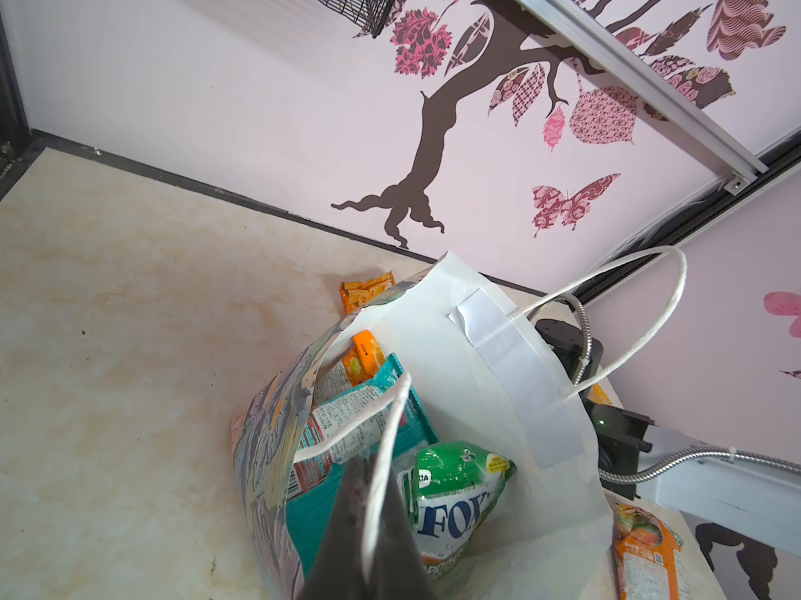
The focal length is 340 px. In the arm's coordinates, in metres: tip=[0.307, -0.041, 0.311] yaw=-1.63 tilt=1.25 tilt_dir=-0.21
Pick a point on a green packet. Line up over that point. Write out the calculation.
Green packet: at (455, 494)
Spot straight below the gripper: (218, 578)
Error right in the picture ≈ 0.112 m
Error up in the picture ≈ 0.028 m
Picture right, in the arm's axes = (cos(yaw), sin(yaw)) = (cos(-1.63), sin(-1.63)) = (-0.059, -0.998)
Picture up, in the arm's axes = (-sin(yaw), cos(yaw)) = (0.998, -0.059)
Move = error right × picture right + error up × picture up = 0.112 × (-0.059, -0.998) + 0.028 × (0.998, -0.059) = (0.021, -0.113) m
Goal = tip + move = (0.307, -0.041) + (0.021, -0.113) = (0.328, -0.154) m
Length of the move = √(0.021² + (-0.113)²) = 0.115 m
Lined up before moving (within 0.02 m)? 0.115 ≥ 0.02, so no
